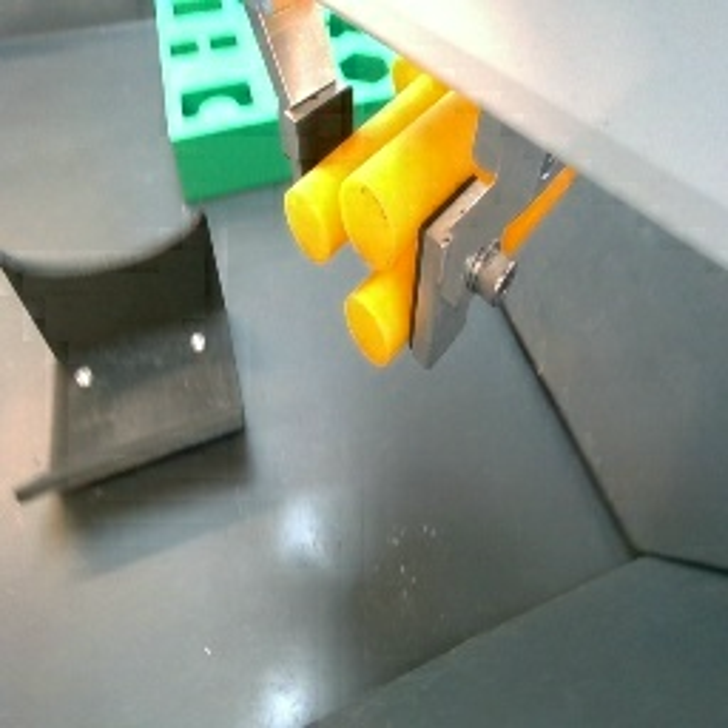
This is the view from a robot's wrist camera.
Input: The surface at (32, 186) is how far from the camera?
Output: Roughly 40.6 centimetres.
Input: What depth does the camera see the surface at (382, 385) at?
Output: 31.5 centimetres from the camera.
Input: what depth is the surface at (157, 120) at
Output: It's 46.2 centimetres away.
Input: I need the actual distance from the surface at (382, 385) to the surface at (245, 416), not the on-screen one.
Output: roughly 9.5 centimetres
